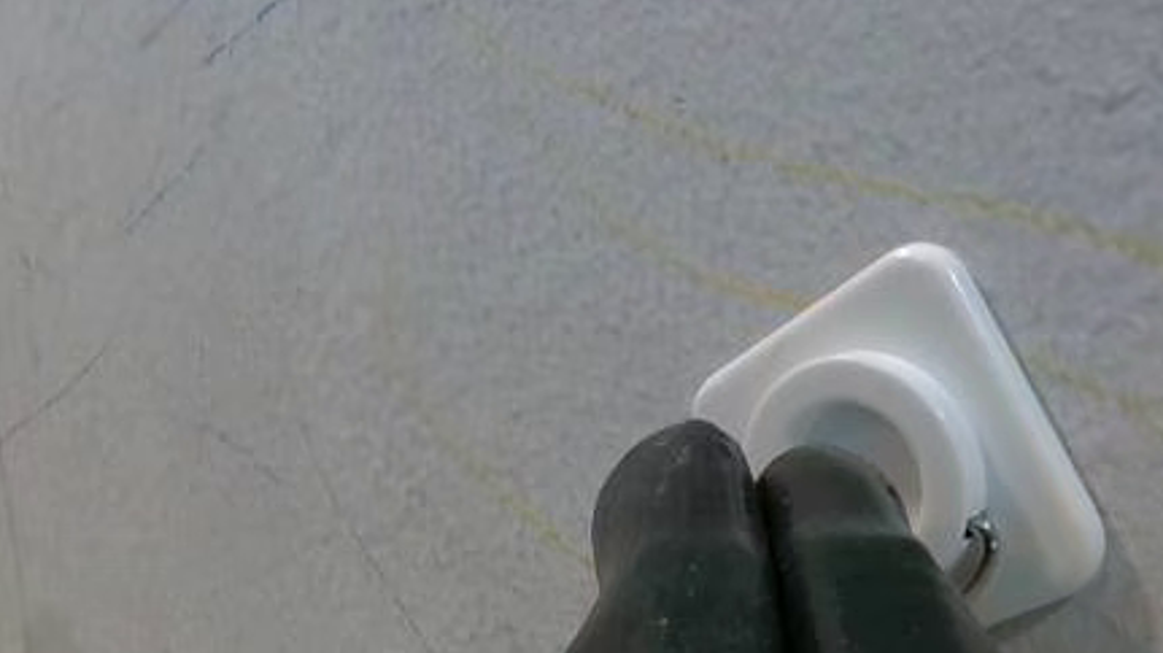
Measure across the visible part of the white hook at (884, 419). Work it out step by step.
Actual size ≈ 4.5 cm
Edges: (808, 310), (1020, 615)
Apparent size = √((1020 − 808)² + (615 − 310)²) = 371 px
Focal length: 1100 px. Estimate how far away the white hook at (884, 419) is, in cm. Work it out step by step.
Depth = focal length × actual size / apparent size = 1100 × 4.5 / 371 = 13.3 cm
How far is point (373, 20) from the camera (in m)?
0.189
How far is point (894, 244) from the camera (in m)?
0.134
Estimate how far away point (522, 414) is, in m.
0.181
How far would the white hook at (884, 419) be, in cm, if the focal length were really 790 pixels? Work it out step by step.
Depth = focal length × actual size / apparent size = 790 × 4.5 / 371 = 9.6 cm
